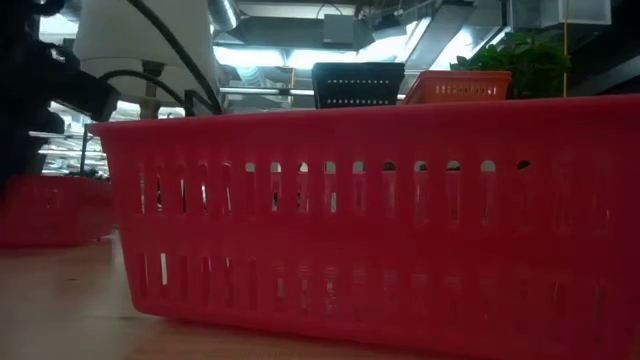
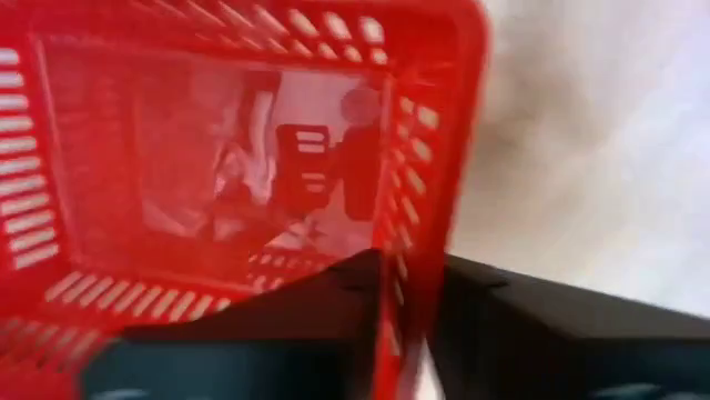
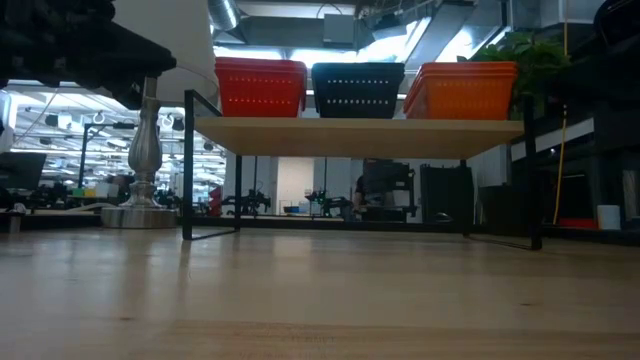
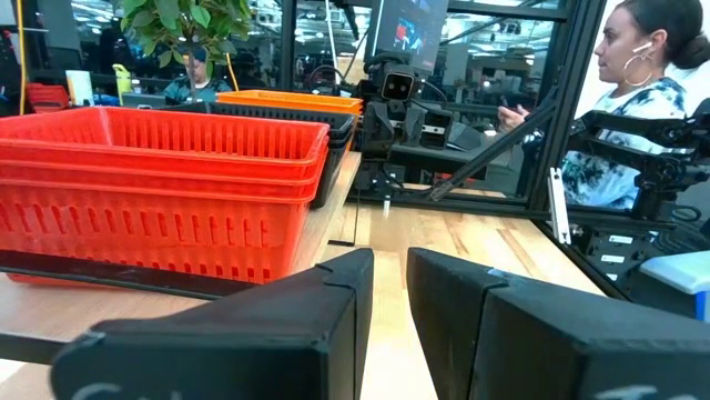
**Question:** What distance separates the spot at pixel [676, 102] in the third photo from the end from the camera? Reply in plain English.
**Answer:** The distance from the camera to the spot at pixel [676, 102] in the third photo from the end is 120 mm.

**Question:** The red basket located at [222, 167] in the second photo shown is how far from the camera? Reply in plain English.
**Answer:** Measured from the camera, the red basket located at [222, 167] in the second photo shown is 154 mm away.

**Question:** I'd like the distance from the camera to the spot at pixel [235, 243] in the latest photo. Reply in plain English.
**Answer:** From where the picture was taken, the spot at pixel [235, 243] in the latest photo is about 192 mm away.

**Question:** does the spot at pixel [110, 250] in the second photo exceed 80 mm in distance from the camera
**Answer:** yes

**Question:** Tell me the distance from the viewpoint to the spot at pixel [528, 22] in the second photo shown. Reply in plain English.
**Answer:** The distance between the lens and the spot at pixel [528, 22] in the second photo shown is 115 mm.

